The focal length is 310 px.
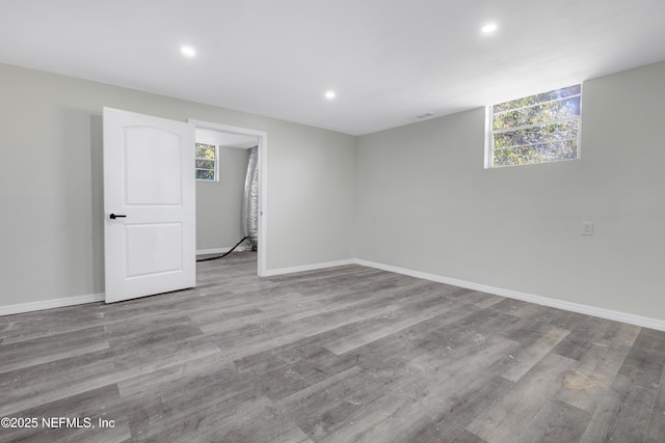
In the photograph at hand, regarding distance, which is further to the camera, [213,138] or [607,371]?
[213,138]

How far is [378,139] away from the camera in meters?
5.52

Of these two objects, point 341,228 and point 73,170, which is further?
point 341,228

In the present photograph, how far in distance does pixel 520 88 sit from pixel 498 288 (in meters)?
2.42

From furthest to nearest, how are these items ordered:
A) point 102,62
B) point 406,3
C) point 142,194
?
point 142,194 → point 102,62 → point 406,3

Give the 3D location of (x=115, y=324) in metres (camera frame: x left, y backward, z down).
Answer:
(1.99, -2.80, 0.94)

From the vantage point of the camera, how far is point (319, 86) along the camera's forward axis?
3500 mm

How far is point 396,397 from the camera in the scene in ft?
5.82

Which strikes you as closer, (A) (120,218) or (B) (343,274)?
(A) (120,218)

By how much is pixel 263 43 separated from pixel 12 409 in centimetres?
289

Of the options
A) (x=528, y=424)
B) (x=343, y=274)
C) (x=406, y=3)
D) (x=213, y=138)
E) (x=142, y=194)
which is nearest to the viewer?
(x=528, y=424)

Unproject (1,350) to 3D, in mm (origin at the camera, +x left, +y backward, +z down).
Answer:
(2478, -2289, 965)

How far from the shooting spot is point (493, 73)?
10.1 ft

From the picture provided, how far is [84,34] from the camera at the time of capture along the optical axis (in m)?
2.46

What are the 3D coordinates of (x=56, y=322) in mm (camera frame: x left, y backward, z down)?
(2561, -2838, 936)

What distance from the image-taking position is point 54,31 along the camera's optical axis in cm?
242

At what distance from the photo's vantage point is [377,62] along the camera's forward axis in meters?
2.90

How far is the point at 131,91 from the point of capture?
11.8 ft

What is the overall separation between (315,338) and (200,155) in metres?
5.92

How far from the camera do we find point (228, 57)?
9.27 feet

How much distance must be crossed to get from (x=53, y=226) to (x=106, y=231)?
0.49 metres

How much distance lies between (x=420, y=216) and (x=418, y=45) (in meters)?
2.75

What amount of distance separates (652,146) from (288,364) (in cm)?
376
